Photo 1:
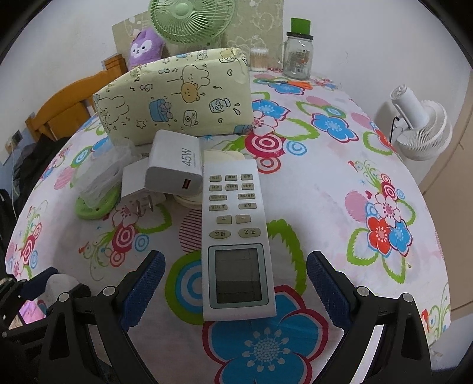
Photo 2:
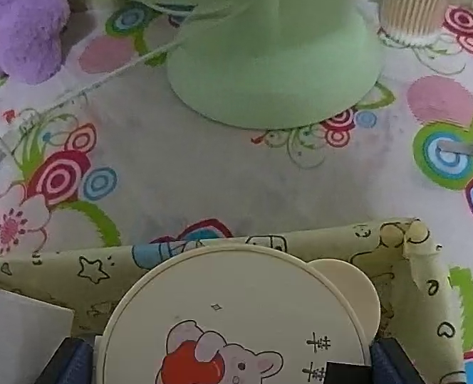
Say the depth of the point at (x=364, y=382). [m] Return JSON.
{"estimate_m": 0.104}

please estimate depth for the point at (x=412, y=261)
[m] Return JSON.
{"estimate_m": 0.148}

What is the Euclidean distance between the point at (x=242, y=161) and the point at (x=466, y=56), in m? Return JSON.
{"estimate_m": 0.216}

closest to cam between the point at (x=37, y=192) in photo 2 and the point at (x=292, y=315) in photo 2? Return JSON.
{"estimate": "point at (x=292, y=315) in photo 2"}

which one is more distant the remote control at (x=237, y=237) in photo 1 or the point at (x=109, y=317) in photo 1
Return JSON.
{"estimate": "remote control at (x=237, y=237) in photo 1"}

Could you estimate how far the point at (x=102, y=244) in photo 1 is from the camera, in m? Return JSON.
{"estimate_m": 0.138}

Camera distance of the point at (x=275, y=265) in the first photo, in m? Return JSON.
{"estimate_m": 0.126}

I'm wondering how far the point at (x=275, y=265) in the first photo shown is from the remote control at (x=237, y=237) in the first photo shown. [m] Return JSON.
{"estimate_m": 0.039}

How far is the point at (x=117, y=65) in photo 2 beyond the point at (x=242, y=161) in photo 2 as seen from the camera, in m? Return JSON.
{"estimate_m": 0.074}

